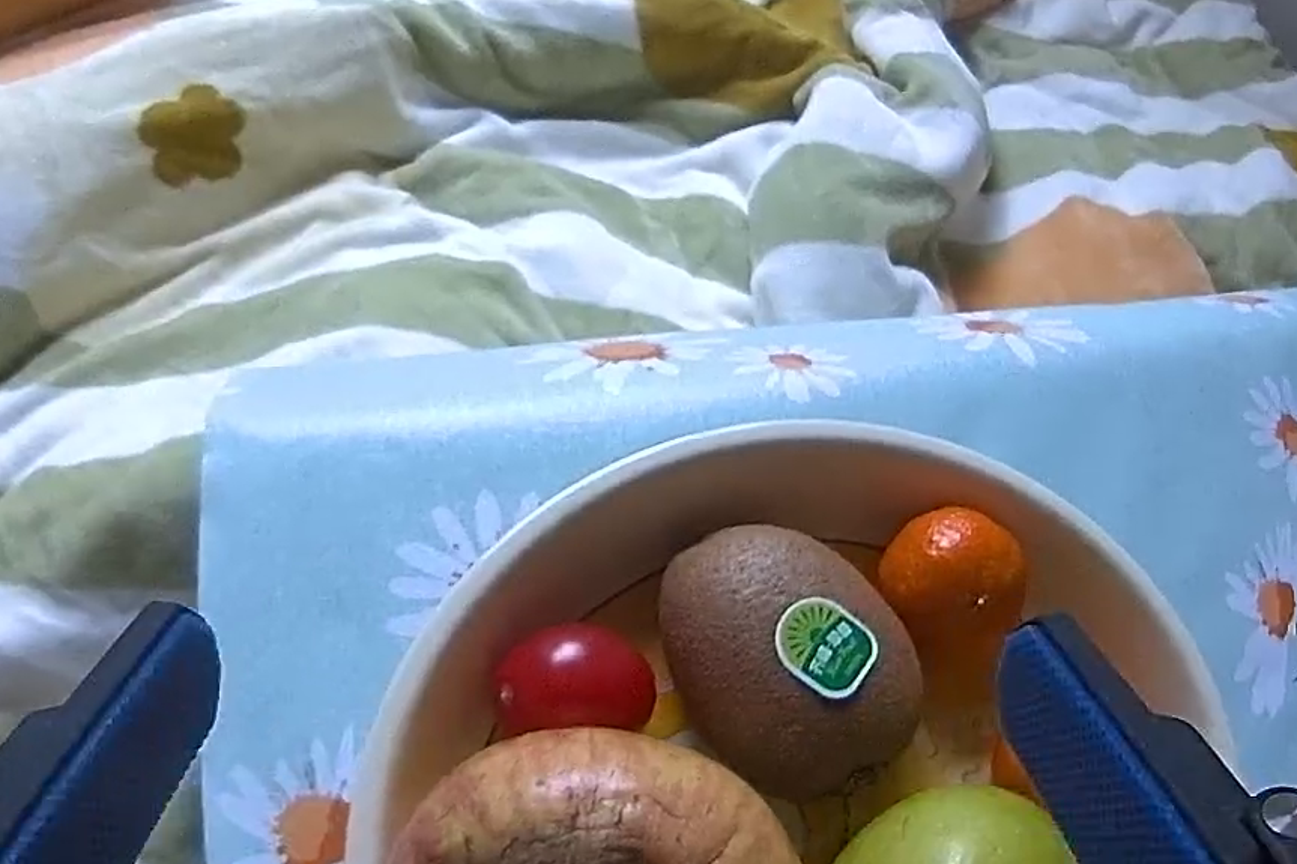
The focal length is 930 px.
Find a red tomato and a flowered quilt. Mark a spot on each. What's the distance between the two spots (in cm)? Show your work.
Red tomato: pixel (573, 673), depth ≈ 17.2 cm
Flowered quilt: pixel (47, 104), depth ≈ 46.7 cm
Offset across the image ≈ 39.1 cm
Depth offset = 46.7 - 17.2 = 29.5 cm
Straight-line distance = √(offset across the image² + depth offset²) = √(39.1² + 29.5²) = 49.0 cm
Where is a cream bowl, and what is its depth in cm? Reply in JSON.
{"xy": [840, 483], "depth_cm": 21.1}
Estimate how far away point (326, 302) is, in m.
0.445
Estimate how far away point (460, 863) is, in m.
0.122
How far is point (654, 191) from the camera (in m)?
0.553
